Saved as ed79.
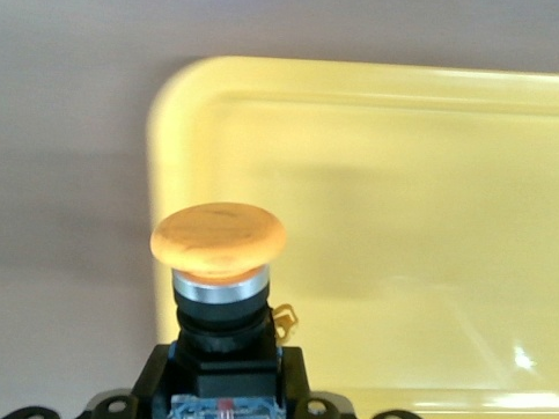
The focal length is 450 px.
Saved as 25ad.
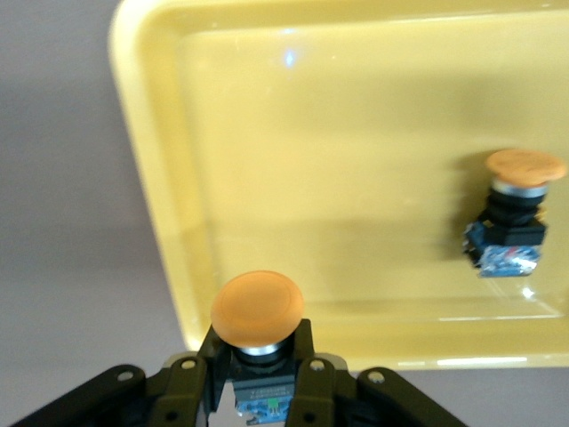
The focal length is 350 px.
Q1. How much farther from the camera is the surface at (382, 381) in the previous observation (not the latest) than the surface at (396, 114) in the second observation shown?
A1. 0.102 metres

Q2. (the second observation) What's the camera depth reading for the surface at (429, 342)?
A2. 0.270 metres

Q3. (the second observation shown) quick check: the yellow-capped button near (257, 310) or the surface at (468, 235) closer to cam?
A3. the yellow-capped button near (257, 310)

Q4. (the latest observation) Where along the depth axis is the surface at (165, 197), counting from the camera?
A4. 0.204 metres

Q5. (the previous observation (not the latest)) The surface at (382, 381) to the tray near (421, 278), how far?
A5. 0.085 metres

